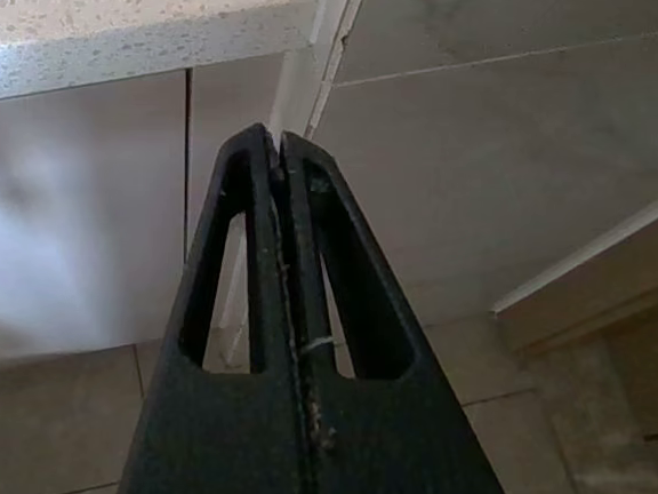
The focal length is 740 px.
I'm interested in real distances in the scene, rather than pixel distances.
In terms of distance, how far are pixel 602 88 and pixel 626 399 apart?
0.927 meters

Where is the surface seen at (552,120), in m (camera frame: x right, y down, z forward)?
(0.150, -0.088, 0.536)

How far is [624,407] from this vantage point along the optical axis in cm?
131.8

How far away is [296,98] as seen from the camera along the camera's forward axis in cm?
42.6

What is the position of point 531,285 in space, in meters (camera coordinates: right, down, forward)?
(0.307, 0.058, 1.236)

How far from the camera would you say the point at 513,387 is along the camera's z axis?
1315mm

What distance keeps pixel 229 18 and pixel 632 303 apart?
2.866 feet

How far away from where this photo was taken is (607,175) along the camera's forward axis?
72.5 centimetres

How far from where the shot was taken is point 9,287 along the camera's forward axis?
0.678 m

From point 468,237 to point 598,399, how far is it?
650 millimetres

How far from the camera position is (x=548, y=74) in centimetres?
45.3

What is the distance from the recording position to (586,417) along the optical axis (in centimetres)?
131.7

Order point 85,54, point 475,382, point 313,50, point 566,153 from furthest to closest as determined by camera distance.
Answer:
point 475,382 > point 566,153 > point 313,50 > point 85,54

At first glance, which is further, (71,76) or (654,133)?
(654,133)

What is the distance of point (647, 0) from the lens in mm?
394

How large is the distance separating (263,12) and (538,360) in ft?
3.682

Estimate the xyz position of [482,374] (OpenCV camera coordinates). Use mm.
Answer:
(244, 212, 1313)

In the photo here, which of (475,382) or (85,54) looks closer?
(85,54)

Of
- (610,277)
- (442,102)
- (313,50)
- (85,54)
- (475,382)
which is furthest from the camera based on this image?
(475,382)

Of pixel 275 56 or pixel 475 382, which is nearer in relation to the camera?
pixel 275 56

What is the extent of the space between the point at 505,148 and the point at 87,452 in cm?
84.9

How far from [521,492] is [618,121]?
0.849 metres

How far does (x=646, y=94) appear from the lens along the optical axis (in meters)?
0.540
